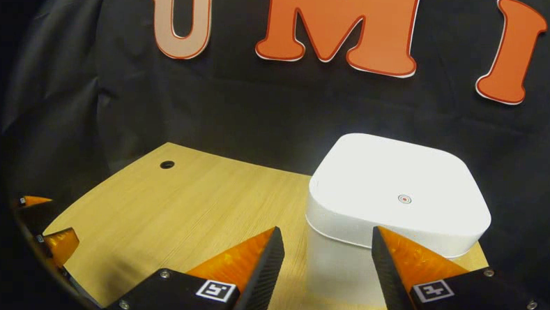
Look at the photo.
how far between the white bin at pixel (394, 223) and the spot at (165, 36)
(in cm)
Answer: around 71.3 centimetres
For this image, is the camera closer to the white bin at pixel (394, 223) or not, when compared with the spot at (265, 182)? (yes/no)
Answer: yes
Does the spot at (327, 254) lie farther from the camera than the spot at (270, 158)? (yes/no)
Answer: no
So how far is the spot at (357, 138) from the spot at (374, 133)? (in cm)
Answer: around 21.2 centimetres
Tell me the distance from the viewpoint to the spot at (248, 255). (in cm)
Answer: around 11.7 centimetres
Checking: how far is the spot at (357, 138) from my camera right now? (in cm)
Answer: around 31.1 centimetres
